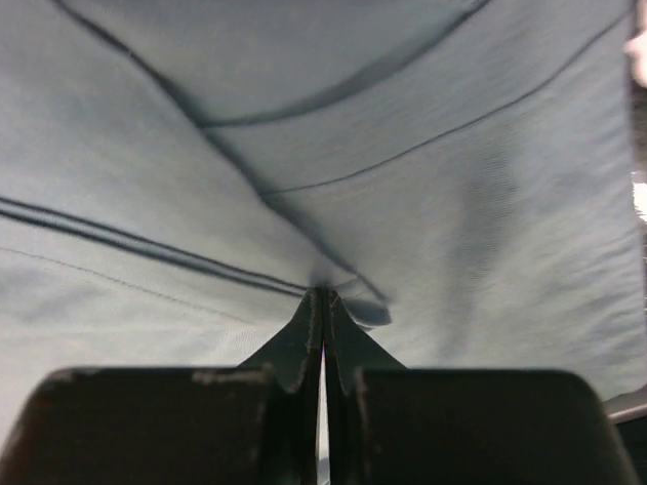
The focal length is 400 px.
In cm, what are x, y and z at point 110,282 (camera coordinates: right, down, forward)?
(-7.9, 1.5, 14.8)

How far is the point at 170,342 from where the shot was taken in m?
0.178

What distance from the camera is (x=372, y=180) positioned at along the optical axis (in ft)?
0.378

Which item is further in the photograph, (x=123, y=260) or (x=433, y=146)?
(x=123, y=260)

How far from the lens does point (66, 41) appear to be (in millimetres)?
92

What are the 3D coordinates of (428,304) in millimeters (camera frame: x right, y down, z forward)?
(39, 23, 150)

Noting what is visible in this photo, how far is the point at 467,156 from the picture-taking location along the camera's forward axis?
0.107m

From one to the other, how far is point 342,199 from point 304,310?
35 mm

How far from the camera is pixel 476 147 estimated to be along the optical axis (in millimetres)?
105

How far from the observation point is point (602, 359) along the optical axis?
171 mm

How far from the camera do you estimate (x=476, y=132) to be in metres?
0.102

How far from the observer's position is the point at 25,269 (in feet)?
0.472

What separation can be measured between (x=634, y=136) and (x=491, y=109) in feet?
0.130

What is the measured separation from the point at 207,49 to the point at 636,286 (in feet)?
0.513

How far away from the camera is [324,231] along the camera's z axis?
129mm

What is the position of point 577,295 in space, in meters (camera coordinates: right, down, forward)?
(0.092, 0.019, 0.143)

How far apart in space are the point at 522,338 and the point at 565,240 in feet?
0.183

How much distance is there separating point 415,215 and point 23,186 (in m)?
0.116

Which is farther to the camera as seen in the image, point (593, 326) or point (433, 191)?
point (593, 326)

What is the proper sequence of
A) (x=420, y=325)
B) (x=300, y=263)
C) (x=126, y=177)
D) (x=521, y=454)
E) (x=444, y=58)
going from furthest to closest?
1. (x=420, y=325)
2. (x=300, y=263)
3. (x=126, y=177)
4. (x=444, y=58)
5. (x=521, y=454)

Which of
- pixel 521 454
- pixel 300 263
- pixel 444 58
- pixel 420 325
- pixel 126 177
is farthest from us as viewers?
pixel 420 325

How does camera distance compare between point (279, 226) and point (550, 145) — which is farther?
point (279, 226)
